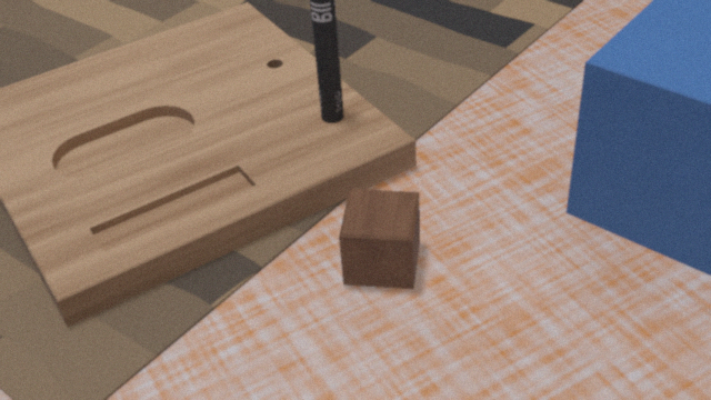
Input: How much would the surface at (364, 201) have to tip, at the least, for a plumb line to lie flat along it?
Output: approx. 90 degrees
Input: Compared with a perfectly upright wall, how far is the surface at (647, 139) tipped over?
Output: approx. 0 degrees
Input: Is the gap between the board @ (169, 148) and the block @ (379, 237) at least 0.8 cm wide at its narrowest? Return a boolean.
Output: true
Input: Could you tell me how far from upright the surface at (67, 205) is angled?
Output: approx. 90 degrees
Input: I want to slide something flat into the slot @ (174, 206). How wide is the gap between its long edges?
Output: approx. 1.3 cm
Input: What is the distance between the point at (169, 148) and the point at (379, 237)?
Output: approx. 9.3 cm
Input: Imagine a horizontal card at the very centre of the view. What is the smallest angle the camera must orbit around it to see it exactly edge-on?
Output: approx. 41 degrees
